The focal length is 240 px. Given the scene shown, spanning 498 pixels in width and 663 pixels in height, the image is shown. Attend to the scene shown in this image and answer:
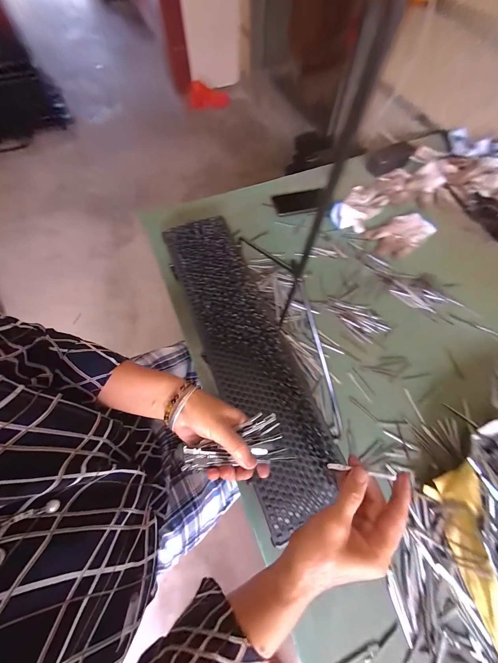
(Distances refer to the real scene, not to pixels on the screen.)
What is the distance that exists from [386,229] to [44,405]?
790 millimetres

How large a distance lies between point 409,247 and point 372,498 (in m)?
0.597

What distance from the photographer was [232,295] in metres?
0.460

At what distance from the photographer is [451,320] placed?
1.806ft

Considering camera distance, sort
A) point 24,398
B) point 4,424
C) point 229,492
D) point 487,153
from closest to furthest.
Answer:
point 4,424 < point 24,398 < point 229,492 < point 487,153

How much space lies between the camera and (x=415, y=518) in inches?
15.31

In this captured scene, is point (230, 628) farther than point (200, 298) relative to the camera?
No

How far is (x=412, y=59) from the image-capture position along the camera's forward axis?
0.858 m

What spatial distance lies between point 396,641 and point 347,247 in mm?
729

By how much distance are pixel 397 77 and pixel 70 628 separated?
1.576m

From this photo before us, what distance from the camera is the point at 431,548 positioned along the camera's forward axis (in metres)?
0.376

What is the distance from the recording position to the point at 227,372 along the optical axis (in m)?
0.422

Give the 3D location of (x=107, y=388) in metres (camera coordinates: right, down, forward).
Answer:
(-0.178, 0.071, 0.301)

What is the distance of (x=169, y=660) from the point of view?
0.763ft

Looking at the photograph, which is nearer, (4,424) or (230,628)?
(4,424)

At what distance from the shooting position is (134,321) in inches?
51.68

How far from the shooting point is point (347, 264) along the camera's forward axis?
1.965 feet

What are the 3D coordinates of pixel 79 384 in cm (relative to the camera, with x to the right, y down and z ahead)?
(-21.2, 6.7, 30.0)

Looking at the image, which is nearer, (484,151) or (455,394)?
(455,394)

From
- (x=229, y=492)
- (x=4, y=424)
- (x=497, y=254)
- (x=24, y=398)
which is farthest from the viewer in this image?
(x=497, y=254)

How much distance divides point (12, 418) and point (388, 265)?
72.2cm

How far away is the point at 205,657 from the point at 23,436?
0.859 ft

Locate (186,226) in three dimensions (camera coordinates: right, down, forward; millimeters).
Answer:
(-138, -230, 525)
